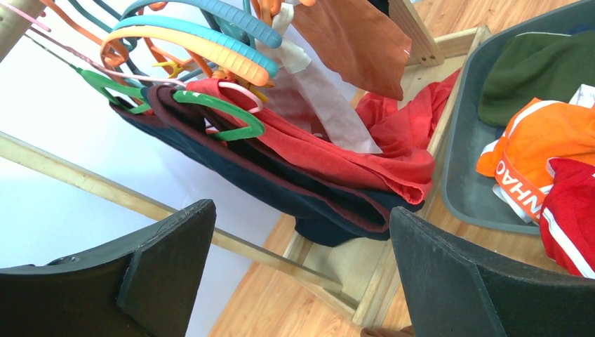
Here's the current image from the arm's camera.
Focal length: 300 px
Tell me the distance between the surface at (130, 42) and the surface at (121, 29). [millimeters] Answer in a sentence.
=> A string stretched from the surface at (130, 42) to the surface at (121, 29) would measure 62 mm.
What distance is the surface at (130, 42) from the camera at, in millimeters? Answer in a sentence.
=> Relative to the camera, the surface at (130, 42) sits at a depth of 325 mm.
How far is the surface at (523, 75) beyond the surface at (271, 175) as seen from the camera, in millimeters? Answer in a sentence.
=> The distance from the camera to the surface at (523, 75) exceeds that to the surface at (271, 175) by 99 mm.
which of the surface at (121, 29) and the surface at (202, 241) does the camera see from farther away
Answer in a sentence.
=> In this photo, of the surface at (121, 29) and the surface at (202, 241), the more distant one is the surface at (121, 29).
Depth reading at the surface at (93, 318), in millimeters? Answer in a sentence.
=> From the viewpoint of this photo, the surface at (93, 318) is 65 mm away.
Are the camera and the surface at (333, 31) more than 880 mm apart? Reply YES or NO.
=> NO
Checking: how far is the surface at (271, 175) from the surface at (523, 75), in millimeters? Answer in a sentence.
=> The distance separating the surface at (271, 175) and the surface at (523, 75) is roughly 392 mm.
